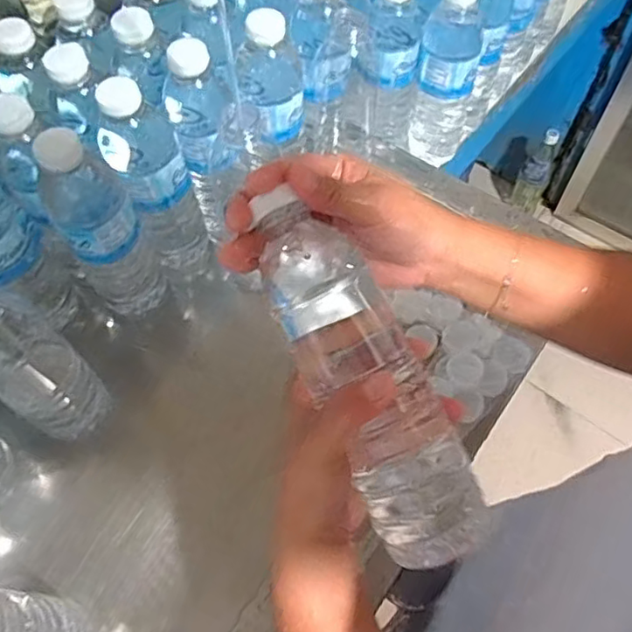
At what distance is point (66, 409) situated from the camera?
0.474 metres

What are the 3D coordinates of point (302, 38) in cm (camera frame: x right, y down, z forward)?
(-1.2, -25.9, 55.2)

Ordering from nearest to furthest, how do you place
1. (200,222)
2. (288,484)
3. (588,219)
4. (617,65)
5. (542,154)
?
(288,484) < (200,222) < (617,65) < (542,154) < (588,219)

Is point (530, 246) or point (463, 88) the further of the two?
point (463, 88)

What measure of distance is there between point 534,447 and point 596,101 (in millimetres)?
843

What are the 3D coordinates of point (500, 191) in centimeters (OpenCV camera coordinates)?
(55.8, -37.6, 179.4)

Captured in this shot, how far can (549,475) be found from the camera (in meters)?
1.369

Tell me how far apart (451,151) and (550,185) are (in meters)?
1.097

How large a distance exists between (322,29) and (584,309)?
14.10 inches

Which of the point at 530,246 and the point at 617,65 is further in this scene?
the point at 617,65

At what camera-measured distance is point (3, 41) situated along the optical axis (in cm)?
46.5

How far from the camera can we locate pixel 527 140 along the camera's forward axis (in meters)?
1.654

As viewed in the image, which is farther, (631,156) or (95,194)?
(631,156)

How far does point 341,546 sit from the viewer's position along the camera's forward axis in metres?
0.322

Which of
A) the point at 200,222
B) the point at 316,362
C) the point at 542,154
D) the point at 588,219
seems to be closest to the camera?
the point at 316,362

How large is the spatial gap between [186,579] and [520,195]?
1.532m

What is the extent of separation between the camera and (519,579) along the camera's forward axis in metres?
0.322

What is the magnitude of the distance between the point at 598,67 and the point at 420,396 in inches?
52.69

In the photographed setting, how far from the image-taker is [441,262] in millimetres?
362

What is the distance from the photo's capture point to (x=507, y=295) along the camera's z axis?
37.1 centimetres

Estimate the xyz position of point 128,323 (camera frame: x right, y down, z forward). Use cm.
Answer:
(-18.3, 0.8, 58.3)

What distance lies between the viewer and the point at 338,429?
0.944 feet

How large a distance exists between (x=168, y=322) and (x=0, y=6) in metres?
0.380
